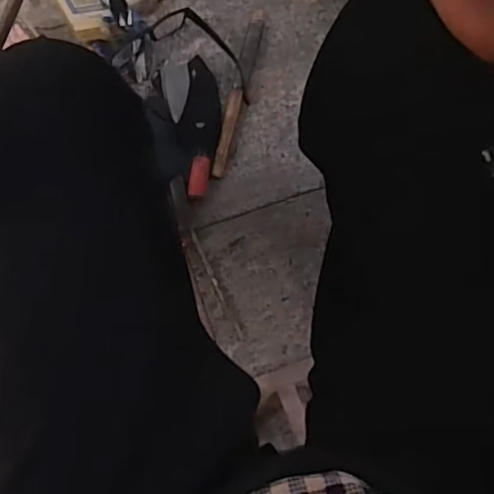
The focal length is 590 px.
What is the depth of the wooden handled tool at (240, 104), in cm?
72.7
